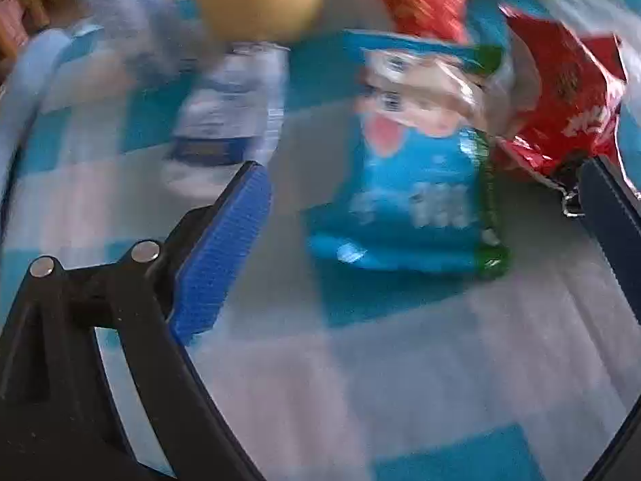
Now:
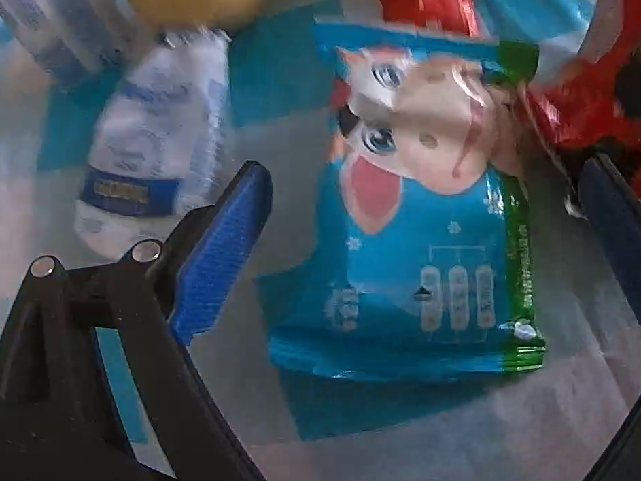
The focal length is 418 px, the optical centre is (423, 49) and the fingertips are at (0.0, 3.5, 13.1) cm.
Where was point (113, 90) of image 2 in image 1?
[192, 86]
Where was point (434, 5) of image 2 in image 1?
[431, 23]
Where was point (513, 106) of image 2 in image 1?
[484, 87]
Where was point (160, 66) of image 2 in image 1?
[232, 67]
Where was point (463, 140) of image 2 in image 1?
[447, 105]
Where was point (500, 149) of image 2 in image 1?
[473, 113]
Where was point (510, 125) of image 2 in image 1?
[481, 99]
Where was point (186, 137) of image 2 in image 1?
[256, 112]
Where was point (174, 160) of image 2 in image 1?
[247, 126]
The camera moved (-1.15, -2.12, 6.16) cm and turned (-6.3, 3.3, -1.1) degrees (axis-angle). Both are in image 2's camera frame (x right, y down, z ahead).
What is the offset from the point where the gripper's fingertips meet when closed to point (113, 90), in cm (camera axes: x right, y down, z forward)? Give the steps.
Match in image 1: (192, 86)
Lens distortion: too large to triangulate
Depth ≈ 15.4 cm
Right of the camera ≈ -14.4 cm
Down from the camera ≈ 1.9 cm
Offset = (right, down, depth) - fingertips = (-14.4, 1.9, 15.4) - (0.0, 3.5, 13.1) = (-14.4, -1.6, 2.3) cm
Is that point where the fingertips would close? no
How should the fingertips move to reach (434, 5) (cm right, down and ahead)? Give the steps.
Match in image 1: (431, 23)
Lens distortion: small
Corrected for the turn = (431, 23) rotated by (6.3, -3.3, 1.1) degrees = (408, -24)
Disparity in y = -24 - 5 = -29 px
Pixels from centre = -24 - 49 = -73 px
Depth = (focal length * move down - pixels from centre * move ahead) / disparity = (418 * (-2.12) - (-73) * 6.16) / (-29) = (-886.16 - (-449.68)) / (-29) = -436.48 / (-29) = 15.1 cm
Right of the camera = (x - centre x) * depth / focal length = (434 - 423) * 15.1 / 418 = 0.4 cm
Down from the camera = (y - centre y) * depth / focal length = (5 - 49) * 15.1 / 418 = -1.6 cm
Offset = (right, down, depth) - fingertips = (0.4, -1.6, 15.1) - (0.0, 3.5, 13.1) = (0.4, -5.1, 2.0) cm
Is that point where the fingertips would close? no
